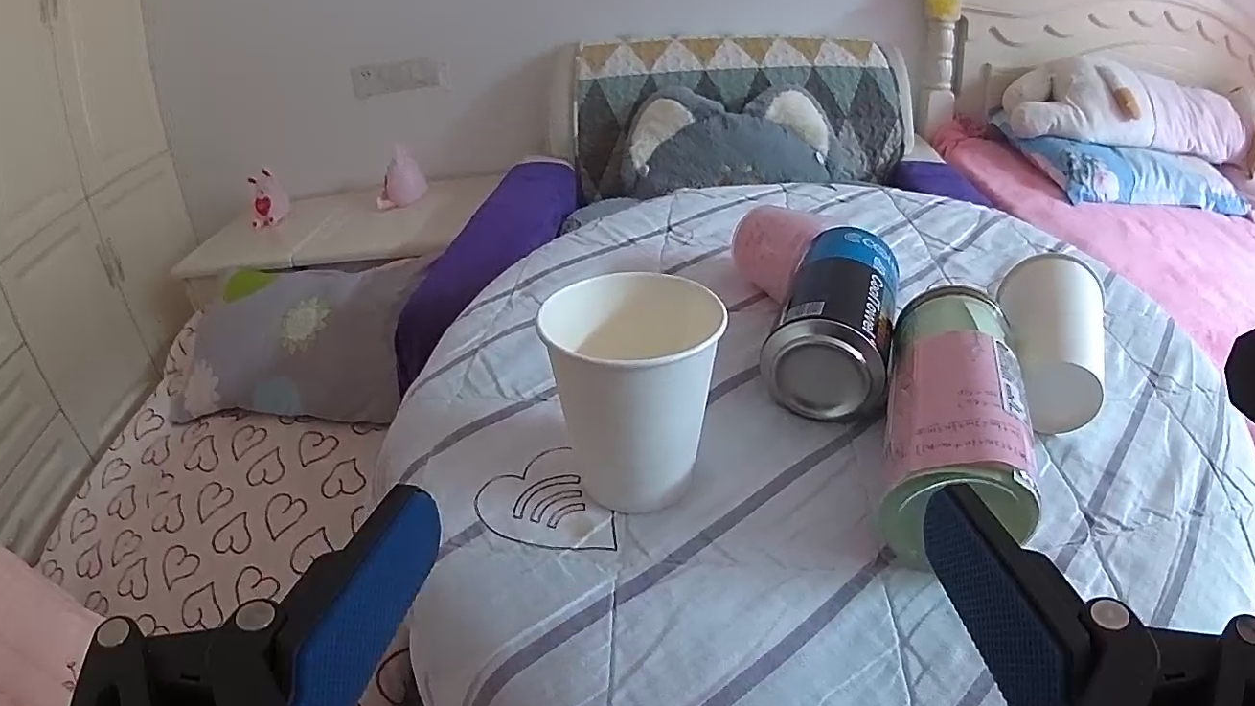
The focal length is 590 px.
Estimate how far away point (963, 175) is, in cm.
103.5
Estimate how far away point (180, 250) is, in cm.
144.5
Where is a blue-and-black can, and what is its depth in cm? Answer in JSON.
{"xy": [826, 348], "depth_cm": 27.8}
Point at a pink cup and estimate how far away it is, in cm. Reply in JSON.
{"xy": [773, 239], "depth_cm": 38.0}
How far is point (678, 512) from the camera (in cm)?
25.3
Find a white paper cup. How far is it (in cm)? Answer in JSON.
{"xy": [629, 339], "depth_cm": 26.4}
